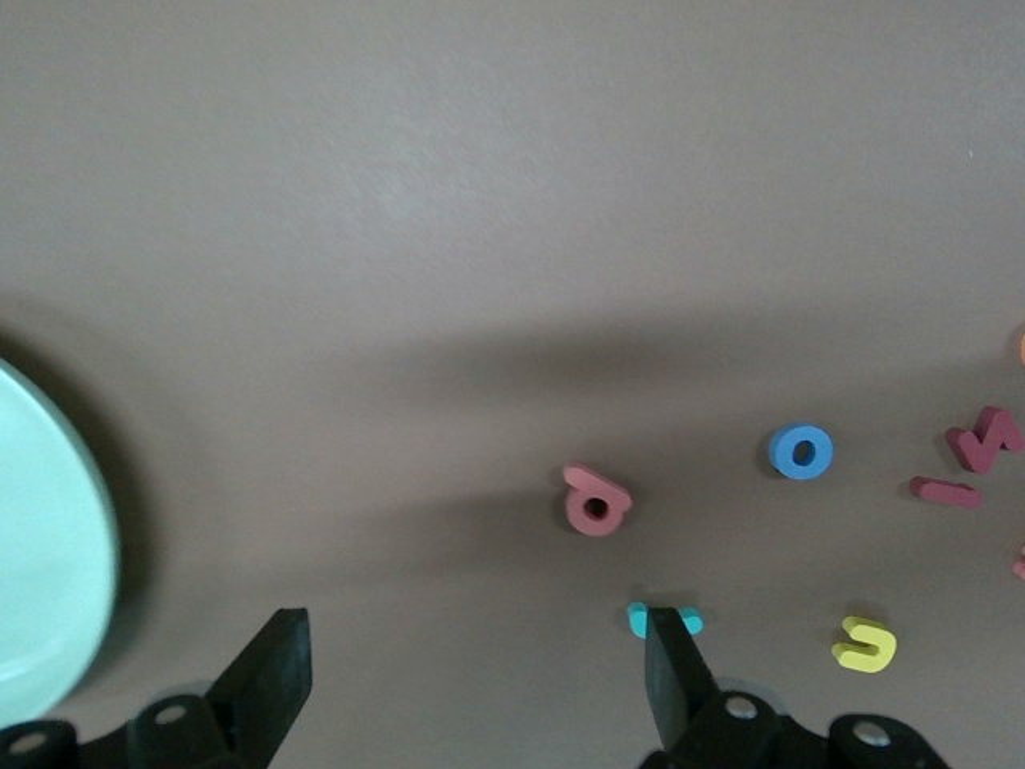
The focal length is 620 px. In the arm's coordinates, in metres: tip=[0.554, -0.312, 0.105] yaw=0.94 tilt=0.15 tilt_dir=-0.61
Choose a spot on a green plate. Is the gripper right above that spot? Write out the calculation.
Green plate: pixel (58, 529)
Going straight down, the gripper lands at: (492, 474)
Error right in the image ≈ -0.188 m
Error up in the image ≈ -0.020 m
Image right, in the arm's axes = (cos(yaw), sin(yaw)) = (cos(0.94), sin(0.94)) = (0.590, 0.808)
Image up, in the arm's axes = (-sin(yaw), cos(yaw)) = (-0.808, 0.590)
Move = error right × image right + error up × image up = -0.188 × (0.590, 0.808) + (-0.020) × (-0.808, 0.590) = (-0.095, -0.164) m
Goal = tip + move = (0.554, -0.312) + (-0.095, -0.164) = (0.459, -0.476) m
Length of the move = √((-0.095)² + (-0.164)²) = 0.190 m
Lined up (within 0.02 m)? 0.190 ≥ 0.02, so no
